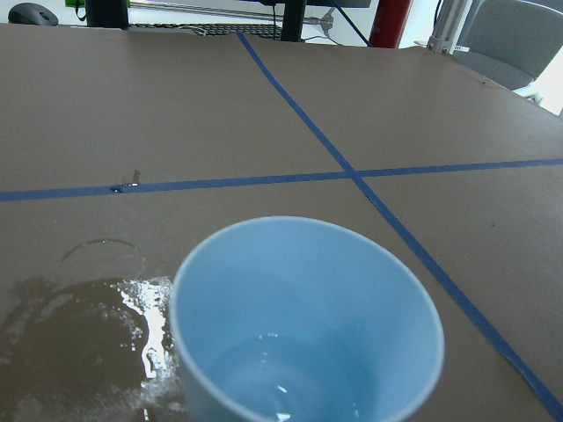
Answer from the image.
Input: distance the cup at x=303, y=316 and the surface at x=19, y=403
Report lengths in centimeters. Answer in a sentence.
Output: I'd say 11.9 centimetres.
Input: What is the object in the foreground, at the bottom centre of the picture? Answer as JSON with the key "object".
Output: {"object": "pale blue cup"}
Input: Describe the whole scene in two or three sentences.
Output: A pale blue cup is close to the camera on a brown tabletop, with a wet, shiny spill to its left. Strips of blue tape cross on the table. At the far side there are a keyboard, a dark mouse and a grey chair.
Input: For this image, determine the depth of the surface at x=19, y=403. Report lengths in centimeters. Tell me briefly.
Output: 16.1 centimetres, roughly.
Input: Pick the nearer of the cup at x=303, y=316 and the wet spill at x=144, y=316. Tell me briefly.
Output: Going with the cup.
Input: Need to know how much deeper the surface at x=494, y=380 is than the surface at x=285, y=283. Report lengths in centimeters. Answer in a sentence.
Output: The gap is 4.9 centimetres.
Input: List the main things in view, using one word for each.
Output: cup, spill, table, tape, keyboard, mouse, chair
